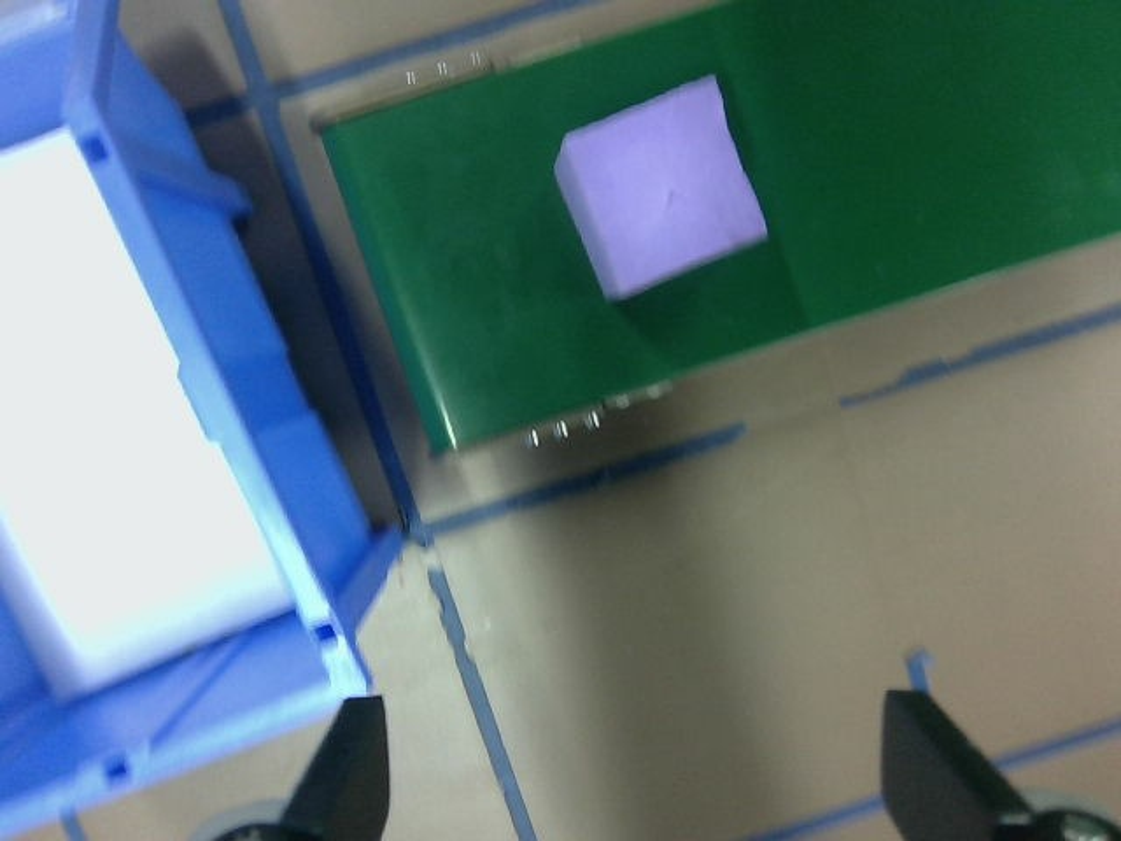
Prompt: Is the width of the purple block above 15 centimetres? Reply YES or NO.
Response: NO

